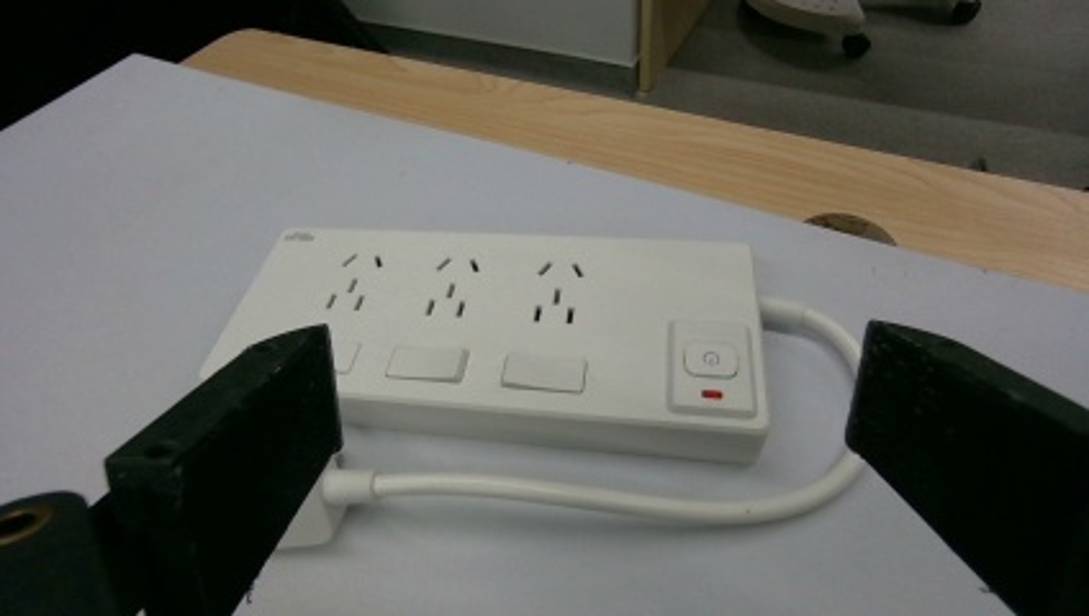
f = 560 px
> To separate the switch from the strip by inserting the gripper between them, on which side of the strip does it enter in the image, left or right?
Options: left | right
right
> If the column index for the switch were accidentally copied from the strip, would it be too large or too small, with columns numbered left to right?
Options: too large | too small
too small
